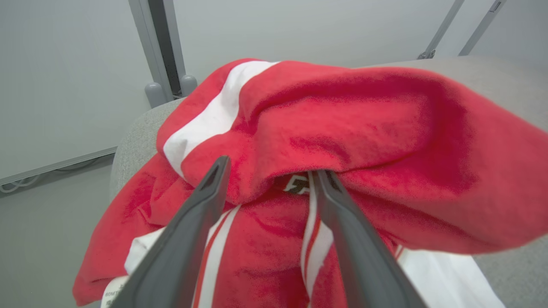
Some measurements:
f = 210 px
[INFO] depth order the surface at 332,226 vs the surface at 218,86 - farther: the surface at 218,86
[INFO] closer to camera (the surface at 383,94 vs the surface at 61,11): the surface at 383,94
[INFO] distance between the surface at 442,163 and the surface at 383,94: 37 millimeters
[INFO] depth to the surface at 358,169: 94 millimeters
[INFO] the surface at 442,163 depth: 75 millimeters
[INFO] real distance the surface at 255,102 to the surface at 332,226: 73 millimeters
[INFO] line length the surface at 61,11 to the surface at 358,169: 518 millimeters
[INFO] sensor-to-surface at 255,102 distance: 113 millimeters
